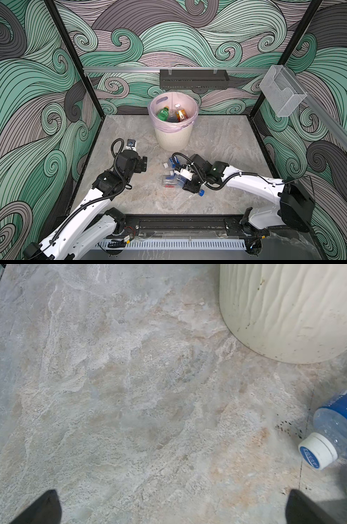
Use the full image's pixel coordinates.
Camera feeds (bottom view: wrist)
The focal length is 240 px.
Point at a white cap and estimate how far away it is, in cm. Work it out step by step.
Pixel: (319, 450)
Opposite edges: (305, 460), (330, 441)
Apparent span = √((330 − 305)² + (460 − 441)²) = 31 px
Physical span ≈ 3.2 cm
Depth = focal length × physical span ÷ apparent span = 240 × 3.2 ÷ 31 = 24.8 cm
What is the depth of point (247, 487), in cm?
27.6
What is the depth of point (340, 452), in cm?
24.3
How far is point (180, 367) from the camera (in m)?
0.356
